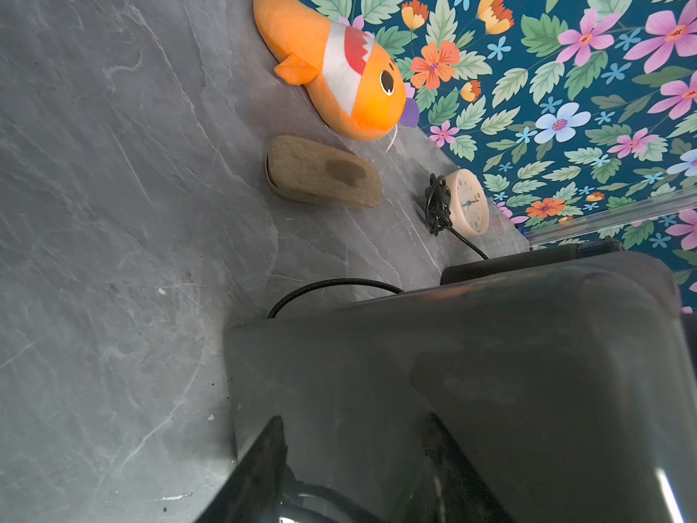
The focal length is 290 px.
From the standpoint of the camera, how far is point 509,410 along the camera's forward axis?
0.251 feet

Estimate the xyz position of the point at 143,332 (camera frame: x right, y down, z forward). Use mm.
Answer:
(-154, 50, 227)

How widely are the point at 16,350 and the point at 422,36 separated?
55.4 cm

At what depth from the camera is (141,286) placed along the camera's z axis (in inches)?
9.14

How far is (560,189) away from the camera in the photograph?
689 mm

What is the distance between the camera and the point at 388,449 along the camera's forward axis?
10.9 cm

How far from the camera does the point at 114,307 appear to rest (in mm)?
219

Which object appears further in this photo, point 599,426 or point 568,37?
point 568,37

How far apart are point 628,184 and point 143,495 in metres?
0.95

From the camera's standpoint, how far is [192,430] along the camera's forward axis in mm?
233

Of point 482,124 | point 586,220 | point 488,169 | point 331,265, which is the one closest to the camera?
point 331,265

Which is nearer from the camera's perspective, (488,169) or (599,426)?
(599,426)

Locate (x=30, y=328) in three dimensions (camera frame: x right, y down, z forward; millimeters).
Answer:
(-200, 40, 191)

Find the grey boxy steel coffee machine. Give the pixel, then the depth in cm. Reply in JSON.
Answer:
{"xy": [475, 372], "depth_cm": 8.4}

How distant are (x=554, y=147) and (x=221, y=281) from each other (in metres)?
0.67

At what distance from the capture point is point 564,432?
0.07m

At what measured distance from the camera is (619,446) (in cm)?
6.0

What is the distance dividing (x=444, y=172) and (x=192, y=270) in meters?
0.49
